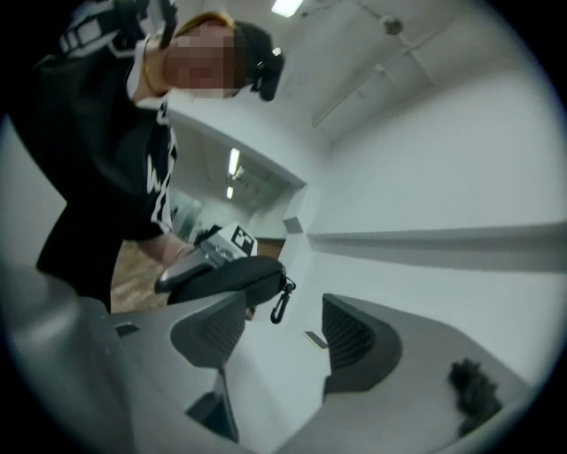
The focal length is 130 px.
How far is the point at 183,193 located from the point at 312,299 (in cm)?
671.7

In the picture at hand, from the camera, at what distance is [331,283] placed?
103.9 cm

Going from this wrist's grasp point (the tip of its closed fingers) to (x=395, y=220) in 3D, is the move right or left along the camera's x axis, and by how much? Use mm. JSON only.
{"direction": "right", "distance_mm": 665}

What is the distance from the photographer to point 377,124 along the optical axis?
110.1cm

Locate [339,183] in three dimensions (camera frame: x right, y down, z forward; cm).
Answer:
(57.9, -44.6, 133.5)

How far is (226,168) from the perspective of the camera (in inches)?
161.81

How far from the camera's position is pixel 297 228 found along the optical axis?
1.581 m

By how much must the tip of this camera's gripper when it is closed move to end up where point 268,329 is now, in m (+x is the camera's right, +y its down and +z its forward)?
(-0.073, 0.445, 0.439)

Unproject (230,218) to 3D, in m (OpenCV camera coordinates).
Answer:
(-2.602, -0.340, 6.088)

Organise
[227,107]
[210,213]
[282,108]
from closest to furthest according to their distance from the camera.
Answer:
[227,107]
[282,108]
[210,213]

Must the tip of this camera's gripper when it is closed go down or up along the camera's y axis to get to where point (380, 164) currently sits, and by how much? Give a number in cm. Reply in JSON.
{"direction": "up", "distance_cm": 56.5}

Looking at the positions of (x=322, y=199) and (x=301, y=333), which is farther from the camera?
(x=322, y=199)

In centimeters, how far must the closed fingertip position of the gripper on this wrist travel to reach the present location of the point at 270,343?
54.1

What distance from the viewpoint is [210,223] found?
18.774ft

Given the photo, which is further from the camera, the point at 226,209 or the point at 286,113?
the point at 226,209

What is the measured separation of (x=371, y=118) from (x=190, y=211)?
22.347 ft

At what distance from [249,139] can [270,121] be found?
441mm

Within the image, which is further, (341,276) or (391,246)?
(341,276)

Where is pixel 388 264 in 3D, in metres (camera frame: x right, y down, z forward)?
(0.660, 0.250, 0.716)

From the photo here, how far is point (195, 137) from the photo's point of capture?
10.212 ft

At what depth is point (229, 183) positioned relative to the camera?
4.599 m

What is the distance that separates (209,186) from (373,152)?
652.3cm

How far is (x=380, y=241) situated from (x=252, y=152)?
156.9 cm

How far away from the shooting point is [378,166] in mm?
936

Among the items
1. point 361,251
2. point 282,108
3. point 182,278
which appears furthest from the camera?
point 282,108

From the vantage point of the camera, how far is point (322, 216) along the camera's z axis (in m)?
1.349

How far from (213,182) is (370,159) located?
21.150 ft
